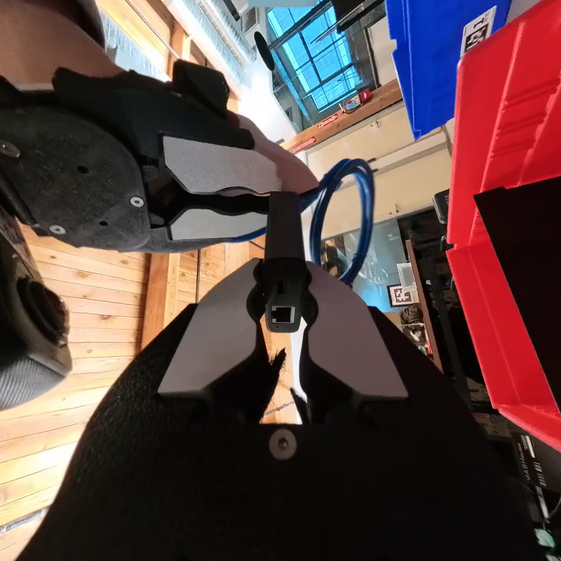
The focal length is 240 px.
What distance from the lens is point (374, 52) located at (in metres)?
3.38

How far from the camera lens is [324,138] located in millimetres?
3562

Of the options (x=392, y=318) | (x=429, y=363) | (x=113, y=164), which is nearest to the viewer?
(x=429, y=363)

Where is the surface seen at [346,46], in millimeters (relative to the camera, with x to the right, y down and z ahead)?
(1166, -4150, 4165)

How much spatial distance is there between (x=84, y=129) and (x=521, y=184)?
0.33 metres

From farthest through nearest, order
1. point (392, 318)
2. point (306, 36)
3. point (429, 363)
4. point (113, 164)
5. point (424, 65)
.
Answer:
point (306, 36) > point (392, 318) > point (424, 65) > point (113, 164) > point (429, 363)

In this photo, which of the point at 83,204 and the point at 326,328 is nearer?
the point at 326,328

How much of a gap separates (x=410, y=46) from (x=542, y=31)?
0.21 meters

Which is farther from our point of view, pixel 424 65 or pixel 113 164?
pixel 424 65

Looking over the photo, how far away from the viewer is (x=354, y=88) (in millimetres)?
4690

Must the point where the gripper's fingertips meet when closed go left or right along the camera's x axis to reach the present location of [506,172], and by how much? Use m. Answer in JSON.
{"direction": "right", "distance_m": 0.200}

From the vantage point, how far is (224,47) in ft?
12.86

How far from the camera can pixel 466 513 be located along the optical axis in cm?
4.1

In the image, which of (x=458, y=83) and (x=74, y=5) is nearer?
(x=74, y=5)

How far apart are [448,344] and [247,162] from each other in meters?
1.73

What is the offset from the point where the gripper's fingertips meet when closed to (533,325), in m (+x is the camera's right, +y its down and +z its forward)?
(0.196, 0.044, 0.039)

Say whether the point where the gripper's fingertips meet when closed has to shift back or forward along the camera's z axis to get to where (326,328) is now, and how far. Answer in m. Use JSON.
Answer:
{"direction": "back", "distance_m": 0.060}

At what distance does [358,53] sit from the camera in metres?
4.09

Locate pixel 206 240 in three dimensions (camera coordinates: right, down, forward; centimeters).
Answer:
(-4.9, -2.7, 15.7)

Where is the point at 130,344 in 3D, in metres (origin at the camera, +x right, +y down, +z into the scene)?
(-1.524, 0.652, 2.391)

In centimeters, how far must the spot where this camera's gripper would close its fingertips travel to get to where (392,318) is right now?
167.2

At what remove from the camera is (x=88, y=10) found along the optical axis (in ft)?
0.40

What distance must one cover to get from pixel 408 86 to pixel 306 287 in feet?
1.87

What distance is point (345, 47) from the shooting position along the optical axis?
4214 mm

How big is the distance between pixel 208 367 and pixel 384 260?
4229mm

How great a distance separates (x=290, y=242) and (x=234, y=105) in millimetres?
5858

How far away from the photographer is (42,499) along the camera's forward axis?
1694 mm
